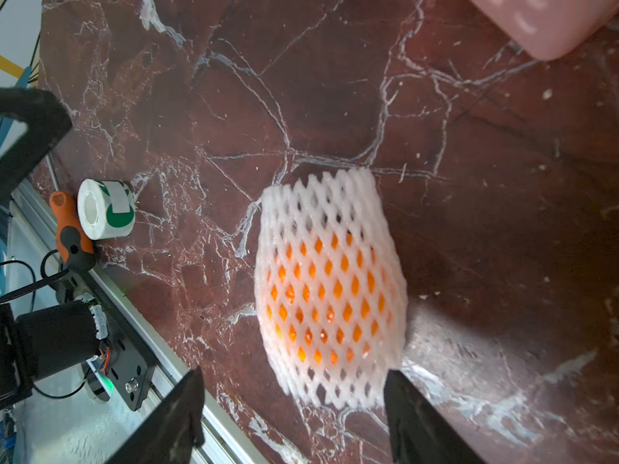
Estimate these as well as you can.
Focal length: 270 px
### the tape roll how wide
roughly 57 mm

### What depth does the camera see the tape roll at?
roughly 241 mm

